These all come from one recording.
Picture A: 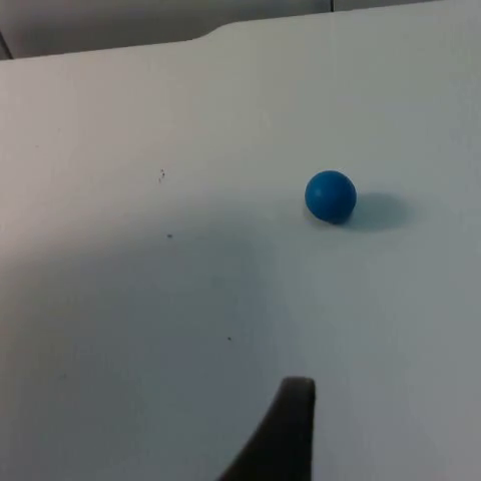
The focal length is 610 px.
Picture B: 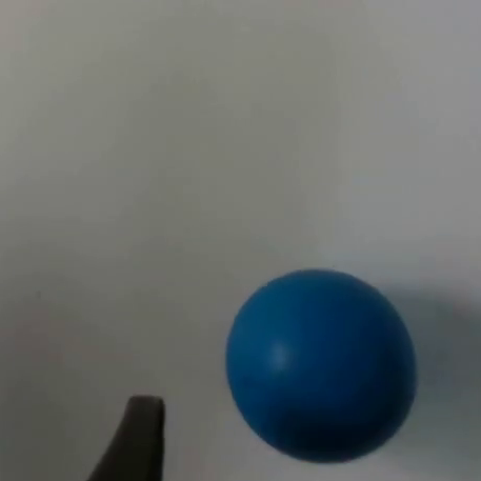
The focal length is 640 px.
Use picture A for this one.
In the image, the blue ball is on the right.
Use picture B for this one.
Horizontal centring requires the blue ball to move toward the left.
